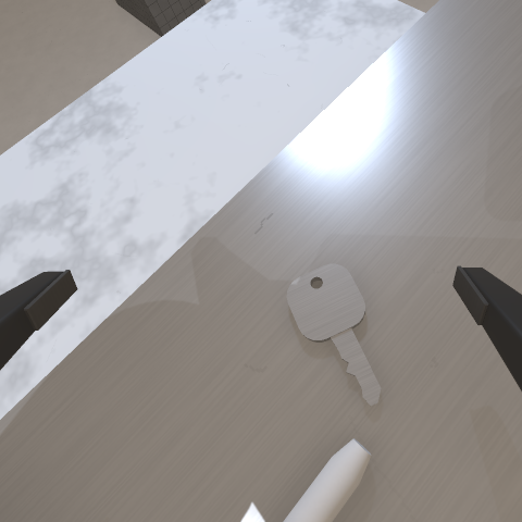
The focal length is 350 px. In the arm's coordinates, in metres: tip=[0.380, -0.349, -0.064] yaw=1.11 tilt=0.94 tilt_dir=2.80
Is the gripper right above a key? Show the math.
Key: at (334, 319)
Spot straight below the gripper: (289, 307)
Error right in the picture ≈ 0.015 m
Error up in the picture ≈ -0.006 m
Picture right, in the arm's axes = (cos(yaw), sin(yaw)) = (cos(1.11), sin(1.11)) = (0.445, 0.896)
Picture up, in the arm's axes = (-sin(yaw), cos(yaw)) = (-0.896, 0.445)
Move = error right × picture right + error up × picture up = 0.015 × (0.445, 0.896) + (-0.006) × (-0.896, 0.445) = (0.012, 0.011) m
New position = tip + move = (0.380, -0.349) + (0.012, 0.011) = (0.392, -0.338) m
Distance to move = √(0.012² + 0.011²) = 0.016 m
Lined up (within 0.02 m)? 0.016 < 0.02, so yes
